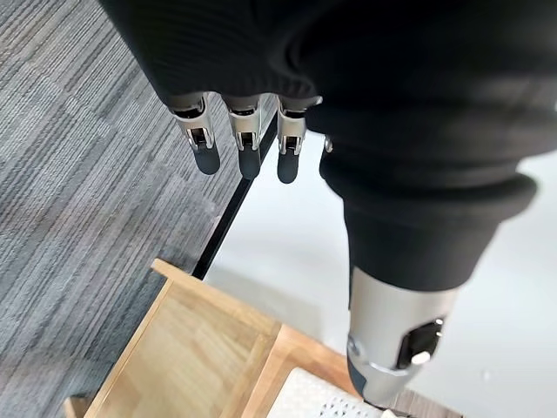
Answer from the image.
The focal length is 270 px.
Measured from the camera, the point at (406, 121) is 50 mm away.
Measured from the camera, the closer of the point at (77, 132) and the point at (133, 218) is the point at (77, 132).
Checking the point at (522, 376) against the point at (60, 232), the one with less depth is the point at (522, 376).
